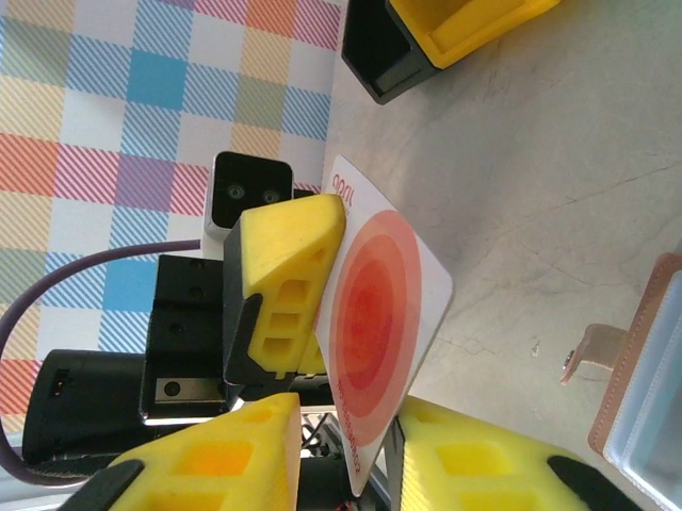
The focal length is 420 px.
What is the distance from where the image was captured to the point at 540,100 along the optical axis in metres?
0.273

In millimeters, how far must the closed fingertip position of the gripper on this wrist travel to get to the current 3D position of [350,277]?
36

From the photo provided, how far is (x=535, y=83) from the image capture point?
278 mm

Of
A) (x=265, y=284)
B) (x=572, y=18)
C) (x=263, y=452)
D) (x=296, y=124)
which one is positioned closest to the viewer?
(x=263, y=452)

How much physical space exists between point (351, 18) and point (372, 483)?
482mm

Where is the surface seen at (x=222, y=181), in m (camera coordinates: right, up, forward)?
(-0.056, 0.037, 0.206)

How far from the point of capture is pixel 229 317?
0.471 feet

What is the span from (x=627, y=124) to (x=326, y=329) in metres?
0.200

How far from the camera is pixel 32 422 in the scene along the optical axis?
189 millimetres

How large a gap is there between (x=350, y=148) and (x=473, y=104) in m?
0.293

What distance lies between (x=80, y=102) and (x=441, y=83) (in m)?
0.580

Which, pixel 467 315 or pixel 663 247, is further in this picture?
pixel 467 315

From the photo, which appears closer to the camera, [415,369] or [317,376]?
[415,369]

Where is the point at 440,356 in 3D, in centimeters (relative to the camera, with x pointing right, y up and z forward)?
(8.7, -8.2, 34.8)

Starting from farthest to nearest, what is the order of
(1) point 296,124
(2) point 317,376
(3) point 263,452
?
(1) point 296,124, (2) point 317,376, (3) point 263,452

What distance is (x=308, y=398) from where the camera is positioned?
6.49 inches

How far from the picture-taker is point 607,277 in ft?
0.706

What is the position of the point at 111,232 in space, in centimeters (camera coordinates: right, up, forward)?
(-36.9, 4.0, 68.4)

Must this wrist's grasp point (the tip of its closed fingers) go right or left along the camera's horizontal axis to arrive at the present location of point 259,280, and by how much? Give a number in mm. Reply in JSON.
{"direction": "left", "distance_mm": 24}

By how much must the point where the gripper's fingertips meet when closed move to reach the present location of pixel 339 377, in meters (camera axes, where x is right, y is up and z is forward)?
(-0.001, 0.004, 0.015)

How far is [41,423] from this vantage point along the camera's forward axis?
0.623 ft

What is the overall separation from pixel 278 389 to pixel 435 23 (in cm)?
30.6

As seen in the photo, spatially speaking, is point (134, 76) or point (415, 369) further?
point (134, 76)

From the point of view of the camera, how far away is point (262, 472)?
0.200ft

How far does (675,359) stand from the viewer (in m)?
0.174

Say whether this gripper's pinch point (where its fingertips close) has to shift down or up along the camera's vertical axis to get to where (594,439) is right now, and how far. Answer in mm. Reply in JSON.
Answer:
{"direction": "down", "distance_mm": 57}

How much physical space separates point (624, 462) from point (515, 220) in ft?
0.497
